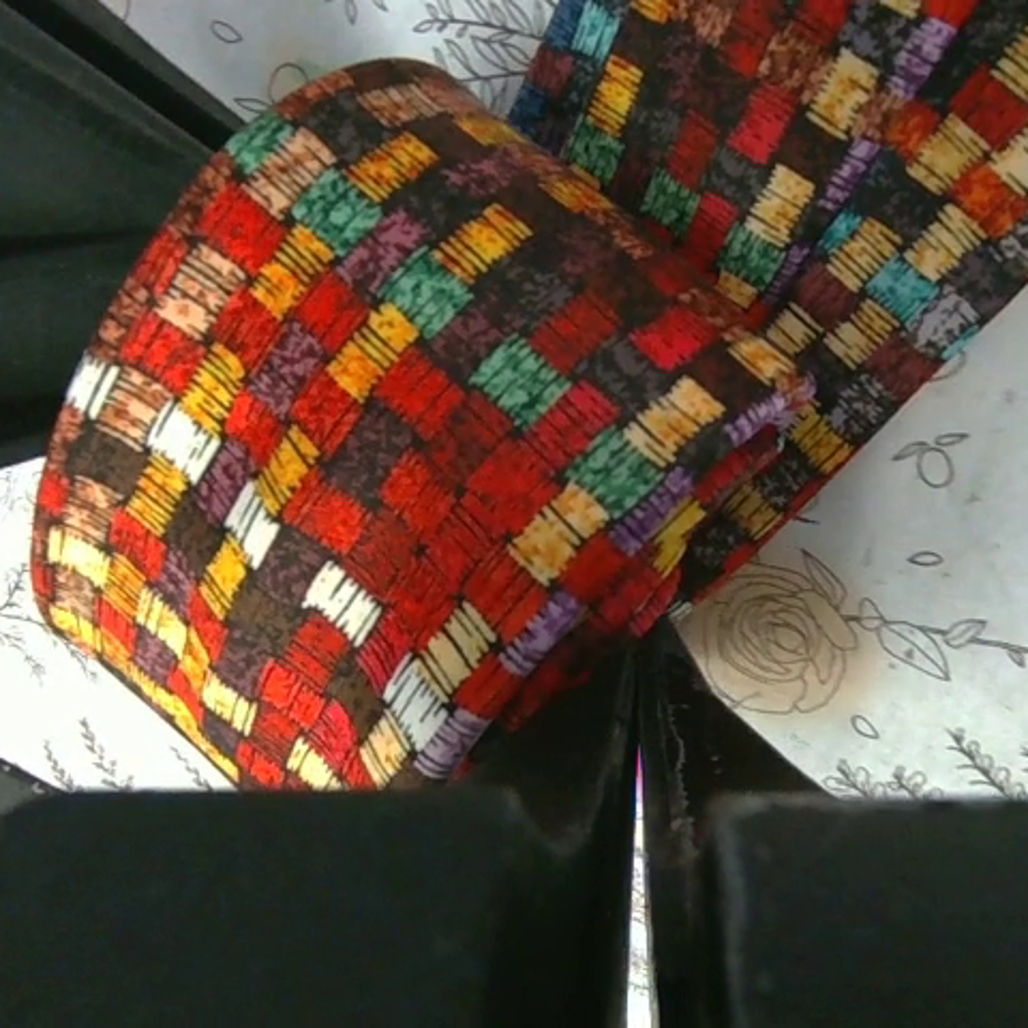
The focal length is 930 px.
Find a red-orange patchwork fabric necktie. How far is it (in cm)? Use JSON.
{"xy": [485, 373], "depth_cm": 8.6}
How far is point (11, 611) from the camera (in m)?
0.220
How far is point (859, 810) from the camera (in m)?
0.033
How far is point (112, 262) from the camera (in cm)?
10.9
